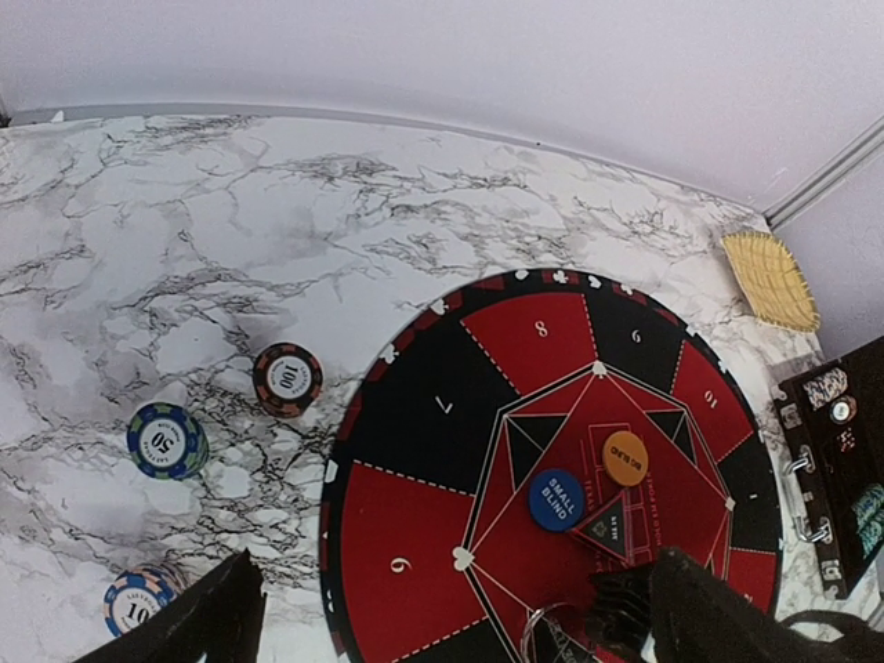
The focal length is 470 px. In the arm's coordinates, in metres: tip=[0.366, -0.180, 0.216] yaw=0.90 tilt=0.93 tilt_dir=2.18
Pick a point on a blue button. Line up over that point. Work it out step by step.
Blue button: pixel (557, 503)
Where the gripper would land: (340, 559)
Offset right in the image ≈ 0.158 m
Offset up in the image ≈ 0.040 m
Image right, in the arm's axes = (cos(yaw), sin(yaw)) = (cos(0.90), sin(0.90)) = (0.622, 0.783)
Image up, in the arm's axes = (-sin(yaw), cos(yaw)) = (-0.783, 0.622)
Move = offset right × image right + offset up × image up = 0.158 × (0.622, 0.783) + 0.040 × (-0.783, 0.622) = (0.067, 0.149) m
New position = tip + move = (0.366, -0.180) + (0.067, 0.149) = (0.433, -0.031) m
Length of the move = √(0.067² + 0.149²) = 0.163 m
Lined up before moving (within 0.02 m)? 0.163 ≥ 0.02, so no
